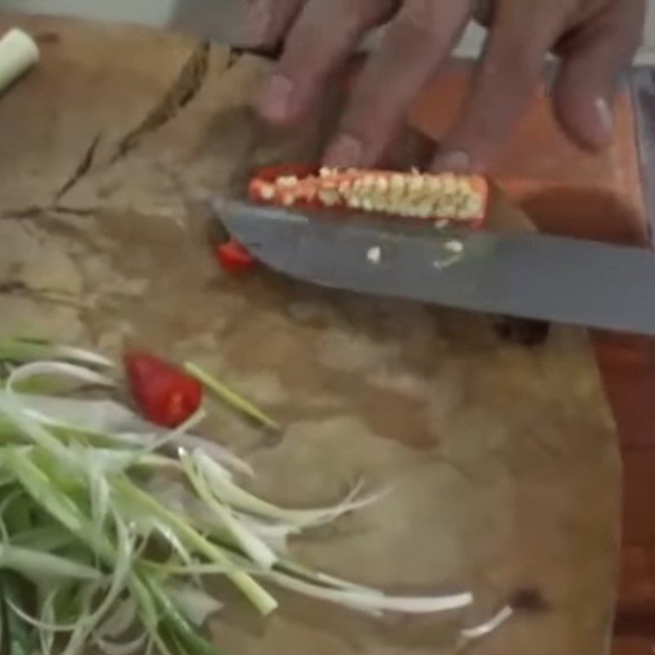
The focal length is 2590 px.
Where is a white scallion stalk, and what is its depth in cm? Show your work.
Pixel: (373, 598)
Opposite edges: (262, 575), (470, 604)
Apparent size = sqrt((470 - 262)^2 + (604 - 575)^2) = 210 px
Actual size ≈ 5.9 cm
Depth = focal length * actual size / apparent size = 2590 * 5.9 / 210 = 72.8 cm
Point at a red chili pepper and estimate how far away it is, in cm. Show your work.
Pixel: (162, 390)
Opposite edges: (124, 356), (191, 415)
Apparent size = sqrt((191 - 124)^2 + (415 - 356)^2) = 89 px
Actual size ≈ 2.6 cm
Depth = focal length * actual size / apparent size = 2590 * 2.6 / 89 = 75.7 cm
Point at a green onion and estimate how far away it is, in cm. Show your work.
Pixel: (232, 398)
Opposite edges: (184, 364), (279, 431)
Apparent size = sqrt((279 - 184)^2 + (431 - 364)^2) = 116 px
Actual size ≈ 3.4 cm
Depth = focal length * actual size / apparent size = 2590 * 3.4 / 116 = 75.9 cm
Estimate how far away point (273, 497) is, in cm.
75.1
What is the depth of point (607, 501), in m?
0.757
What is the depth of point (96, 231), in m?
0.808
